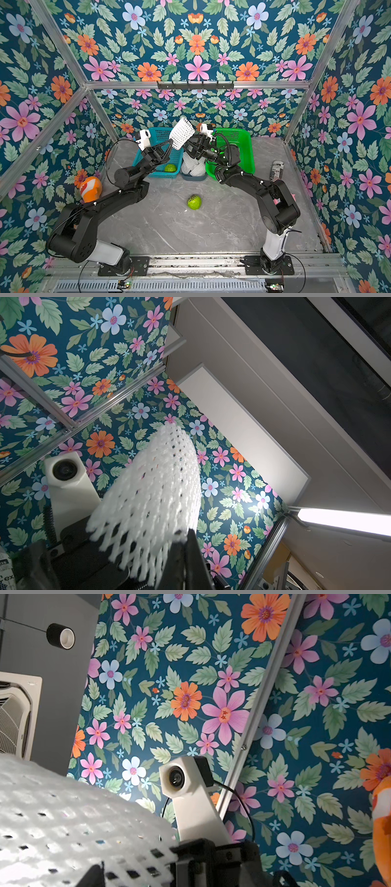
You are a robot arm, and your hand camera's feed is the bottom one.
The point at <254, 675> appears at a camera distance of 63 centimeters.
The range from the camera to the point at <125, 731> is 72 centimeters.
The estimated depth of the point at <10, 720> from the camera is 146 centimeters.
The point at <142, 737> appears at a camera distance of 72 centimeters.
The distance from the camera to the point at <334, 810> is 64 centimeters.
